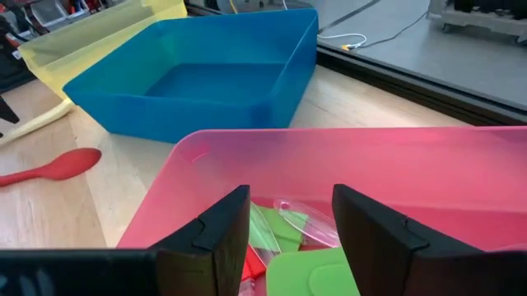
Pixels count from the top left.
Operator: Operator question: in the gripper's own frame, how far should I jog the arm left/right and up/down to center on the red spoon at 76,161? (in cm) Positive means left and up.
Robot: +22.6, -6.4
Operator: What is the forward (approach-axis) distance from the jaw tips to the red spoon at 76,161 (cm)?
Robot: 18.0
